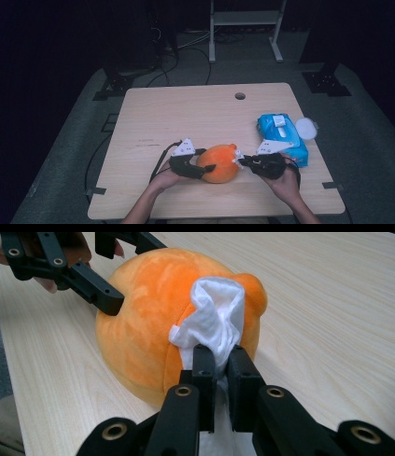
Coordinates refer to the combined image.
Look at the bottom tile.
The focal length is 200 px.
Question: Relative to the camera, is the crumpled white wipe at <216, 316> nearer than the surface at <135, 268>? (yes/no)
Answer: Yes.

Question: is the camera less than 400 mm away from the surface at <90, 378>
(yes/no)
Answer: Yes.

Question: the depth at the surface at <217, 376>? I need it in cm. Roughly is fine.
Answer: Around 9 cm.

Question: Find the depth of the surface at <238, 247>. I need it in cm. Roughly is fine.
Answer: Around 35 cm.

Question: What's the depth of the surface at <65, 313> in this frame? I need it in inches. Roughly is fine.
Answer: Around 11 in.

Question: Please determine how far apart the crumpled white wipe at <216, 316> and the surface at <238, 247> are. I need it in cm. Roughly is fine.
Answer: Around 31 cm.

